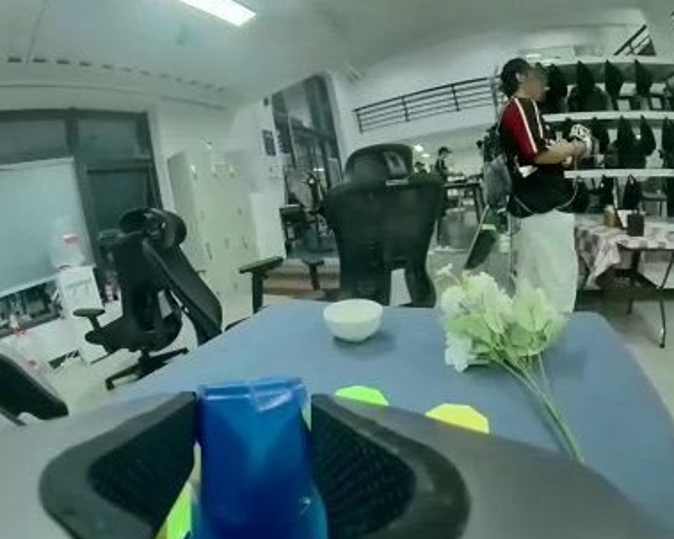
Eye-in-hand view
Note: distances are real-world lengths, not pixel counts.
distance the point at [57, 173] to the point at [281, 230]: 3.02 m
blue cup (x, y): [253, 491]
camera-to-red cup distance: can't see any red cup
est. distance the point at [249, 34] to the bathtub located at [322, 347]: bathtub not visible
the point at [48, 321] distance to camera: 1.50 m
